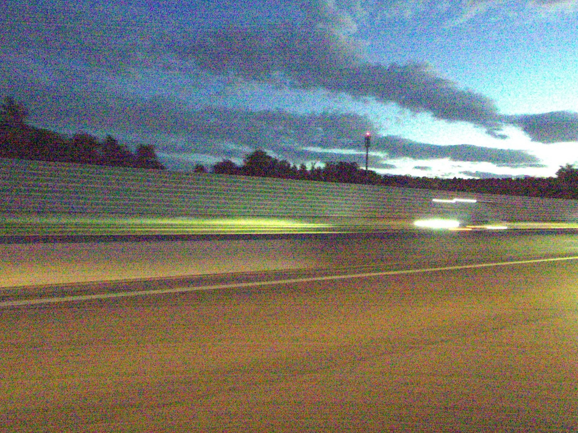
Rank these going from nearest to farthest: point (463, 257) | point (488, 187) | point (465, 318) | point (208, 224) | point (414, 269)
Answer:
point (465, 318) < point (414, 269) < point (463, 257) < point (208, 224) < point (488, 187)

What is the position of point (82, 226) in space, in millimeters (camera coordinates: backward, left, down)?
(-23450, 12913, 606)

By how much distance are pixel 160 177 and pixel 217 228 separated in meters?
5.61

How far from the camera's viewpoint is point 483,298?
7.59 meters

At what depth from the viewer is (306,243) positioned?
418 inches

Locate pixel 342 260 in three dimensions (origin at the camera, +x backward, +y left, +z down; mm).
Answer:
(-11172, -1531, 1225)

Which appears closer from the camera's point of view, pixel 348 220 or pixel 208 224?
pixel 208 224

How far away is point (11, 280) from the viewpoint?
6951 millimetres

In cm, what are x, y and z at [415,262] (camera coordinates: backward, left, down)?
(-1271, -414, 146)

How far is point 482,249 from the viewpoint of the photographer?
1494cm

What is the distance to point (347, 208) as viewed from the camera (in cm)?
3653

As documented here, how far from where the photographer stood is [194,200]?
94.1 ft

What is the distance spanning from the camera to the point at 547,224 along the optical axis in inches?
2232

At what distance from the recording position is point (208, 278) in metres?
8.84

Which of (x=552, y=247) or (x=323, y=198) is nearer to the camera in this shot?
(x=552, y=247)

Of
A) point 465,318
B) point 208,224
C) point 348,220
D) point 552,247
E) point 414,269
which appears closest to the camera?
point 465,318

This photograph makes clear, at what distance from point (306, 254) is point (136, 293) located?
16.0 feet

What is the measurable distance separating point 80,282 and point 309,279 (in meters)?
4.99

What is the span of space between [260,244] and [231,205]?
20773mm

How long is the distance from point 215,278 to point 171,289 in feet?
4.67

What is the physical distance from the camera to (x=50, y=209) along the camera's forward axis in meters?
23.7

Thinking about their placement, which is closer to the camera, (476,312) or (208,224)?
(476,312)

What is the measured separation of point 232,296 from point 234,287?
0.81m
